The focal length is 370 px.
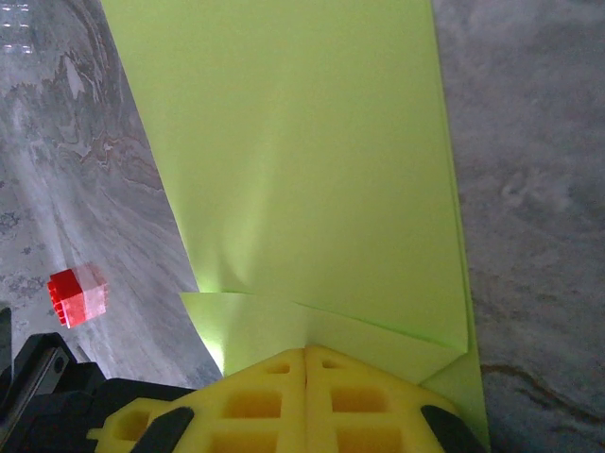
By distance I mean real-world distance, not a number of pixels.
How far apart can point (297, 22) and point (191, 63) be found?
0.130 ft

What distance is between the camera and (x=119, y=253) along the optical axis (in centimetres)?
20.8

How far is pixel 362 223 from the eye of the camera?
0.069m

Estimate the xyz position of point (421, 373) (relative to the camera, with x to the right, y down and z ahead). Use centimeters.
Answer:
(2.2, 2.8, 6.9)

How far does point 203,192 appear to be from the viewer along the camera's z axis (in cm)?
10.9

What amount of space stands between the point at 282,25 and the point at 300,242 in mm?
44

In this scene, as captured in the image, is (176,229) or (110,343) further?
(110,343)

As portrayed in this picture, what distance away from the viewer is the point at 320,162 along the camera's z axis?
7.2cm

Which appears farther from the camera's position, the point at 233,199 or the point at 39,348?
the point at 39,348

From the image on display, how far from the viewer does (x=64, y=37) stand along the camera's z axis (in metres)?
0.157

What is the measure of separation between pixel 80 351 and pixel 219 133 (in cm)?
66.7

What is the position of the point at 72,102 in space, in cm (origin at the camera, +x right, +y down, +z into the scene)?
(-11.4, -6.2, 18.0)

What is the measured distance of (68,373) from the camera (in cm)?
15.4

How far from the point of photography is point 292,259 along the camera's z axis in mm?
88

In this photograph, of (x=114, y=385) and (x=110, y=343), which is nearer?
(x=114, y=385)

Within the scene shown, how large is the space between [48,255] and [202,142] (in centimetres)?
52.3

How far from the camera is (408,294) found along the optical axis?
65mm
